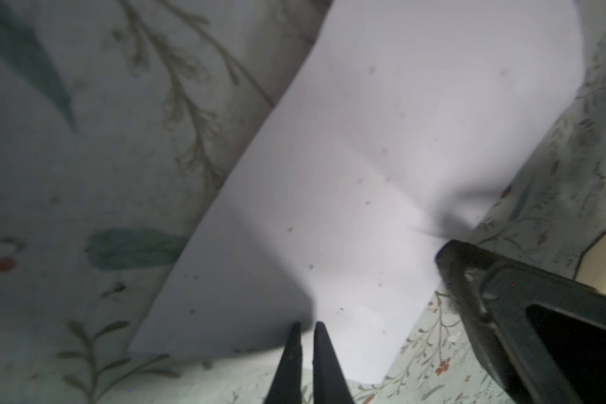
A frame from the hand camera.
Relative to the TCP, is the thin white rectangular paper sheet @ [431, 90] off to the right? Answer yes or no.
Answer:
yes
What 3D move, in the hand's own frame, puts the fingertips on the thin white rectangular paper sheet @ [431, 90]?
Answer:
1.8 inches right, 3.4 inches up, 1.1 inches forward
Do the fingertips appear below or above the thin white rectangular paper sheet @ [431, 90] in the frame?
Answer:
below
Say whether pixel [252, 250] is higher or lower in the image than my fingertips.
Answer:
higher
